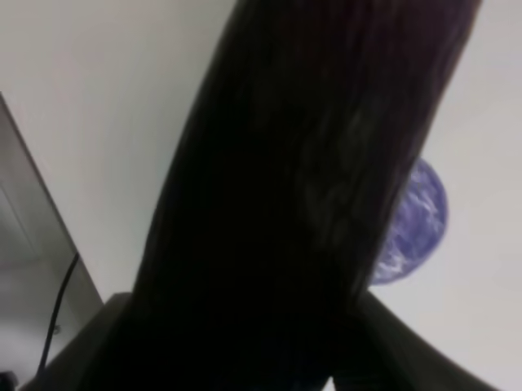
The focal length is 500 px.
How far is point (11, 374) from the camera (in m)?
0.502
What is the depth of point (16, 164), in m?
0.482
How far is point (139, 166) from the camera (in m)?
0.314
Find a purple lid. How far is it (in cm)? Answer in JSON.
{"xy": [417, 218], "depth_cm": 21.7}
